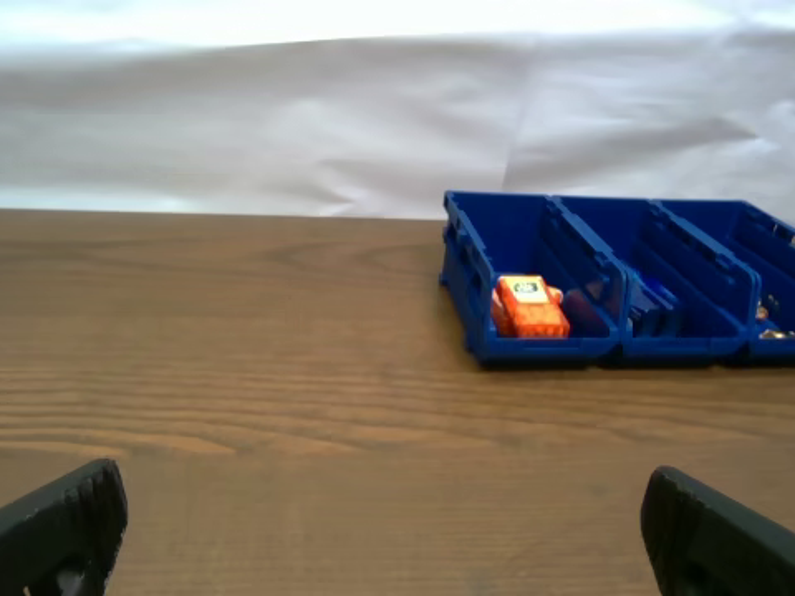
Ignoring sideways offset, the orange candy at (x=527, y=307) is ahead of the fingertips along the tool axis by 284 mm.
The gripper's remaining advance to be level with the tray at (x=582, y=232) is 339 mm.
The lateral offset of the orange candy at (x=527, y=307) from the gripper fingertips is 95 mm right.
To be in line with the tray at (x=582, y=232), the fingertips should slide 143 mm right.
